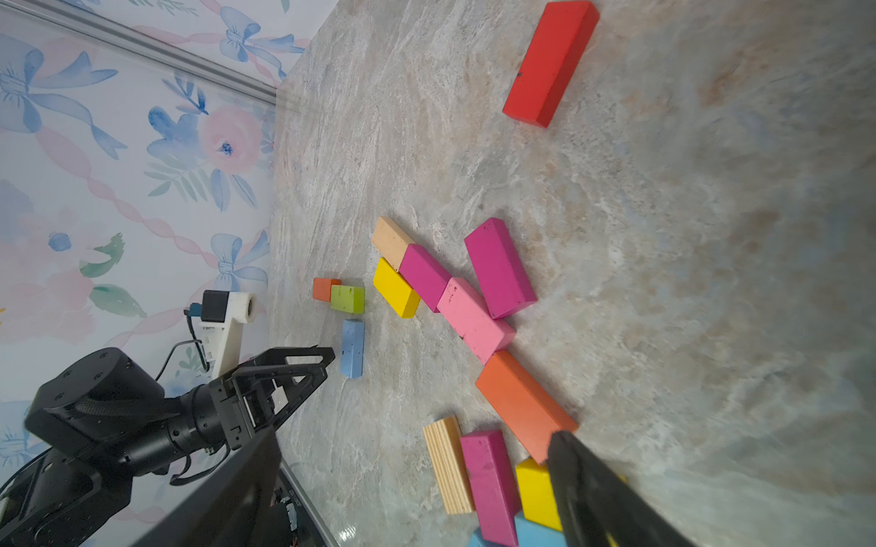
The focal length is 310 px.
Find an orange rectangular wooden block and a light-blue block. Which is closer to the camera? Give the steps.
Orange rectangular wooden block: at (527, 409), depth ≈ 18.9 cm
Light-blue block: at (354, 327), depth ≈ 35.7 cm
Compare the depths: 18.9 < 35.7
Closer: orange rectangular wooden block
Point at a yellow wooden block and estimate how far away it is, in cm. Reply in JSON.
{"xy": [390, 283], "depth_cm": 30.7}
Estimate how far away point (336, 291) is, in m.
0.39
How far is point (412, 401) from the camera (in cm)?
29.7
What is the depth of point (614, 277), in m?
0.17
